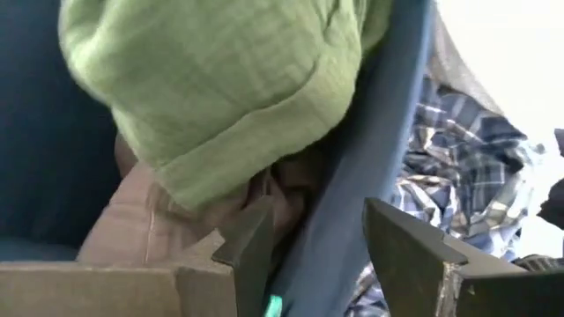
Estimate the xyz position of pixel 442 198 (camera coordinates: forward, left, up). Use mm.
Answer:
(217, -121, -29)

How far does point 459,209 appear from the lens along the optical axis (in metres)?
0.220

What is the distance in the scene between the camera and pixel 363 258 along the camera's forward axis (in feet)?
0.336

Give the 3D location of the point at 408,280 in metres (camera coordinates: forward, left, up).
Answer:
(0.072, -0.031, -0.030)

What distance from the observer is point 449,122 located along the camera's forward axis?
0.778 ft

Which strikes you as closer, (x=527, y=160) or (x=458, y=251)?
(x=458, y=251)

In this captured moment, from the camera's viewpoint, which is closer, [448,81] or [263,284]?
[263,284]

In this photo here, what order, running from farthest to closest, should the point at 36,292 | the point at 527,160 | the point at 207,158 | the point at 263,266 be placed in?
1. the point at 527,160
2. the point at 207,158
3. the point at 263,266
4. the point at 36,292

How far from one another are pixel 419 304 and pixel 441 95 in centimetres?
21.4

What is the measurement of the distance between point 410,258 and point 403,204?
151 millimetres

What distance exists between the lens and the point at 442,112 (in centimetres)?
23.1

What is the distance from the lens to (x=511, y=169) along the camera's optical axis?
0.207 m

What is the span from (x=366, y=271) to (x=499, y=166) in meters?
0.130

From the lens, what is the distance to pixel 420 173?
0.787 feet

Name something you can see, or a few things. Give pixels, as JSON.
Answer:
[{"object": "brown-grey garment", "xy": [151, 224]}]

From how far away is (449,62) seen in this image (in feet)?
0.728

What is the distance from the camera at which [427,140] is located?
0.238m

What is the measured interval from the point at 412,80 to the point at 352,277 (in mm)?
91
